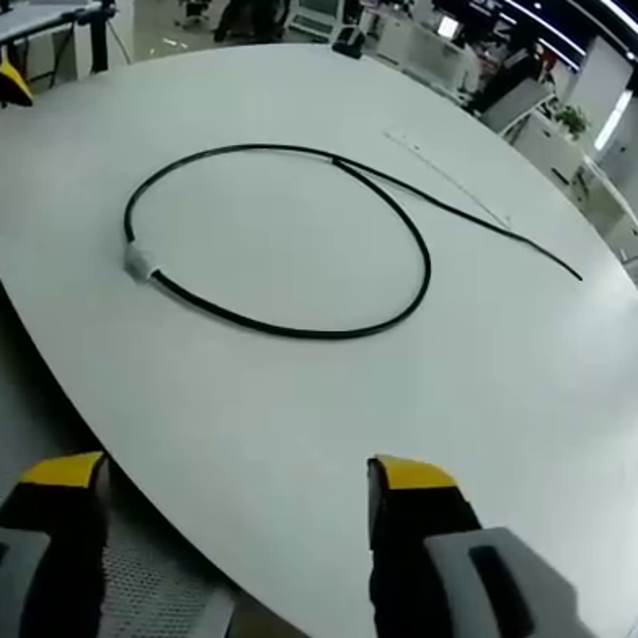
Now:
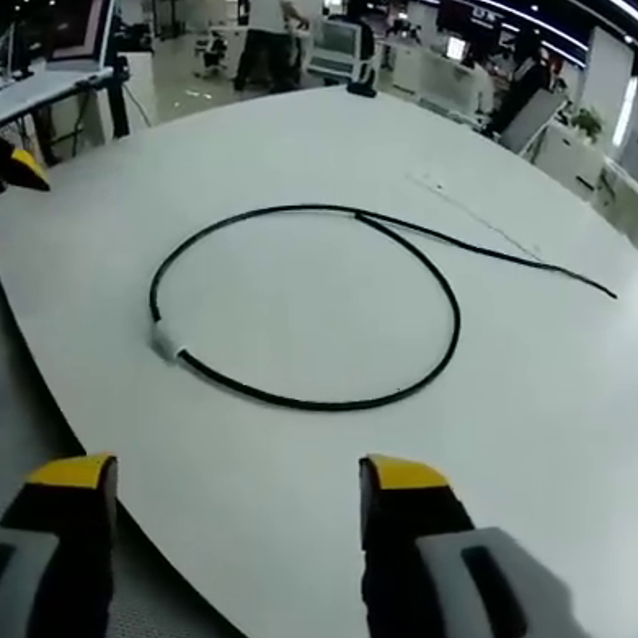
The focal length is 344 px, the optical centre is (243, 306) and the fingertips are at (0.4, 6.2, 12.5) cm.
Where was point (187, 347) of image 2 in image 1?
[161, 267]
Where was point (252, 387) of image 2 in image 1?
[225, 309]
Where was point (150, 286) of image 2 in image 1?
[125, 209]
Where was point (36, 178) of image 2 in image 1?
[21, 93]
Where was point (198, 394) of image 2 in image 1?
[169, 312]
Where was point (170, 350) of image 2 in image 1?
[143, 270]
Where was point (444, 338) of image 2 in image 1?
[415, 281]
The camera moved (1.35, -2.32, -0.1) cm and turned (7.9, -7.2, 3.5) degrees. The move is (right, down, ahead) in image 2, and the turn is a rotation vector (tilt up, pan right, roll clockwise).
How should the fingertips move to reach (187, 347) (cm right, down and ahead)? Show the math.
In image 1: (161, 267)
Lens distortion: small
Corrected for the turn = (161, 267) rotated by (-7.9, 7.2, -3.5) degrees = (205, 319)
Shift in y = 319 − 347 = -28 px
Pixels from centre = 319 − 306 = 13 px
Depth = (focal length × move down − pixels from centre × move ahead) / shift = (344 × (-2.32) − 13 × (-0.1)) / (-28) = (-798.08 − (-1.3)) / (-28) = -796.78 / (-28) = 28.5 cm
Right of the camera = (x − centre x) × depth / focal length = (187 − 243) × 28.5 / 344 = -4.6 cm
Down from the camera = (y − centre y) × depth / focal length = (347 − 306) × 28.5 / 344 = 3.4 cm
Offset = (right, down, depth) − fingertips = (-4.6, 3.4, 28.5) − (0.4, 6.2, 12.5) = (-5.0, -2.8, 16.0) cm
Would the fingertips close on that exact spot? no
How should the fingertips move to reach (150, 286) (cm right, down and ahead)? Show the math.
In image 1: (125, 209)
Lens distortion: too large to triangulate
Estimated depth ≈ 31.0 cm
Right of the camera ≈ -8.5 cm
Down from the camera ≈ -1.9 cm
Offset = (right, down, depth) − fingertips = (-8.5, -1.9, 31.0) − (0.4, 6.2, 12.5) = (-8.9, -8.1, 18.5) cm
Would the fingertips close on that exact spot? no
